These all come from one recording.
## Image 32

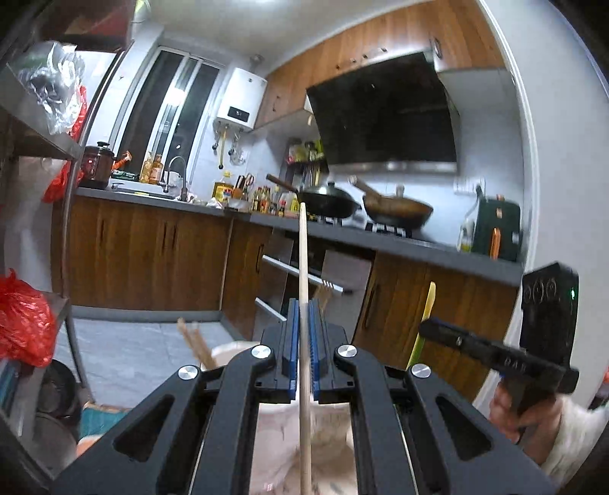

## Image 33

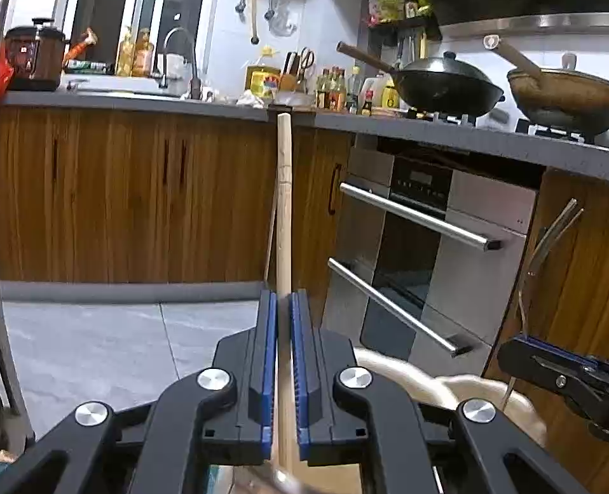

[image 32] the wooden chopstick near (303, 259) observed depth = 154 millimetres.
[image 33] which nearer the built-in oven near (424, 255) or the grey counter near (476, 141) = The grey counter.
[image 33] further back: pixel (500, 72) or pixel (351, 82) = Pixel (351, 82).
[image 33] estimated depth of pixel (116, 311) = 1343 millimetres.
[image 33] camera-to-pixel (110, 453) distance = 63 millimetres.
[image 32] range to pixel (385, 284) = 637 millimetres.
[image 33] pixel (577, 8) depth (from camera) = 763 millimetres.
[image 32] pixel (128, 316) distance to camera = 1127 millimetres.
